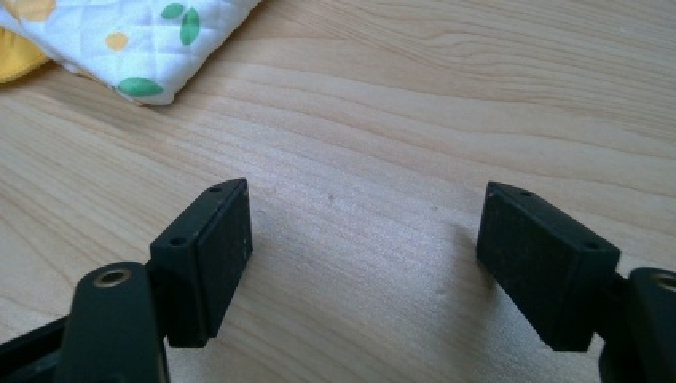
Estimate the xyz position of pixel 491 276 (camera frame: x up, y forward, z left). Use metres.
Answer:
(-0.025, 0.101, -0.045)

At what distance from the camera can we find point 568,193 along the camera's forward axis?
0.114 m

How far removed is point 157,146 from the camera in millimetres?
122

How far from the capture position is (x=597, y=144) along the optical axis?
123 mm

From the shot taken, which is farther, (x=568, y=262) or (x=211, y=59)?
(x=211, y=59)

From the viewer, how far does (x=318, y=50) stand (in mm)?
145

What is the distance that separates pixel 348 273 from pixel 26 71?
0.470ft

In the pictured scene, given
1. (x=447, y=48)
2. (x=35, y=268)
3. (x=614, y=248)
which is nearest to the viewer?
(x=614, y=248)

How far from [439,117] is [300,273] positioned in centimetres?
7.6

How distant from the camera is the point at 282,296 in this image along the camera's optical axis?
98 mm

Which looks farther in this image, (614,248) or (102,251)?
(102,251)

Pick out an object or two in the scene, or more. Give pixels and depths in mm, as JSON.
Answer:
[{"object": "garment", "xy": [120, 40], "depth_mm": 115}]

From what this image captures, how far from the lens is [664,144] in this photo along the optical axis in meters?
0.123

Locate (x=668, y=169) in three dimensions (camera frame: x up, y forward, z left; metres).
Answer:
(0.007, 0.118, -0.114)

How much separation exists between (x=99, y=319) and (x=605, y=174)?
0.145 meters

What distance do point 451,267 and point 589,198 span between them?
5.4 centimetres

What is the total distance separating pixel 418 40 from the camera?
0.486ft

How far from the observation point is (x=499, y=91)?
0.135 m
